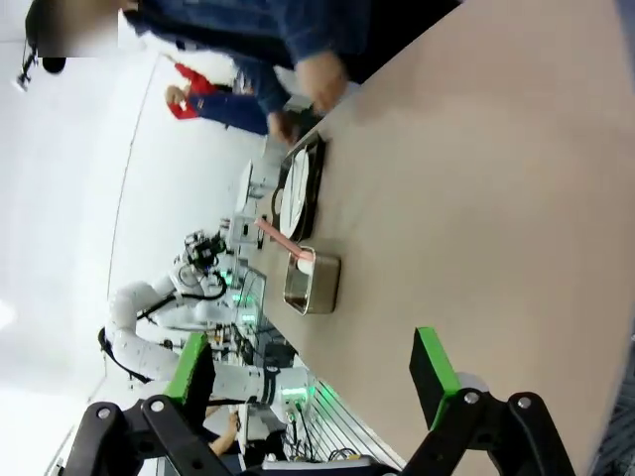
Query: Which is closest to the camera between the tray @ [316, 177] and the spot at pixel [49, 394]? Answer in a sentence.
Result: When the tray @ [316, 177] and the spot at pixel [49, 394] are compared by distance to the camera, the closer is the tray @ [316, 177].
